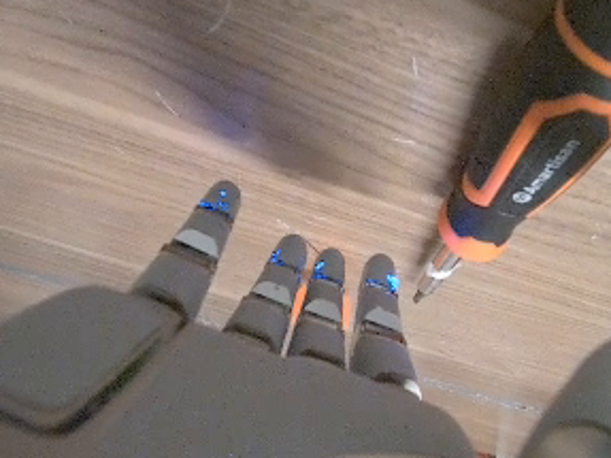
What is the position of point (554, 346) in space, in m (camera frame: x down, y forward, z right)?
(0.079, 0.326, 0.182)

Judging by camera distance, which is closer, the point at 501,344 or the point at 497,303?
the point at 497,303

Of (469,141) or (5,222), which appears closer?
(469,141)

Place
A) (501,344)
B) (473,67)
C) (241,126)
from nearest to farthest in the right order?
(473,67), (241,126), (501,344)

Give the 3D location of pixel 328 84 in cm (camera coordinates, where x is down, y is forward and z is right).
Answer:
(-5.0, 18.1, 1.0)

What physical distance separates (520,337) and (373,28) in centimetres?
25.3

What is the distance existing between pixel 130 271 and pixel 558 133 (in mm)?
335

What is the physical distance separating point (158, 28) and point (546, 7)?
0.13 m

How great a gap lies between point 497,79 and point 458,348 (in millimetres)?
256

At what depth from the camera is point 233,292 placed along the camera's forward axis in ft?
1.23

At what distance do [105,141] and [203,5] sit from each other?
106mm

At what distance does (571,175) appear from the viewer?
5.49 inches

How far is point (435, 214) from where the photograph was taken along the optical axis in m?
0.23

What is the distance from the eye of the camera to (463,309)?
31.2cm

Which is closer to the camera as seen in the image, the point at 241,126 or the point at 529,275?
the point at 241,126

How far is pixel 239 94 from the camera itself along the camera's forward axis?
197mm

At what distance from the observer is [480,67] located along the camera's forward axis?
158 mm

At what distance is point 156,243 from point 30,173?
0.265 ft

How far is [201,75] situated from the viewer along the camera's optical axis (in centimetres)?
19.4

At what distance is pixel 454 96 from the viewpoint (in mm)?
170

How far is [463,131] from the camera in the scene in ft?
0.60

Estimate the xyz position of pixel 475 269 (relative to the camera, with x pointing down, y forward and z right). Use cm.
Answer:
(2.2, 26.4, 9.9)

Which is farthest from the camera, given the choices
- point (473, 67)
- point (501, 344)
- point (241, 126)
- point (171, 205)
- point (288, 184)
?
point (501, 344)
